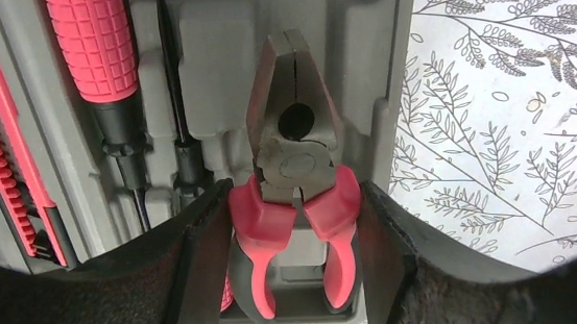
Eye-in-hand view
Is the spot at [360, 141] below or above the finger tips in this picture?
Above
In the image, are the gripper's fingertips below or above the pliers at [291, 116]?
Below
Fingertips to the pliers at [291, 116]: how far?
Approx. 1.8 inches
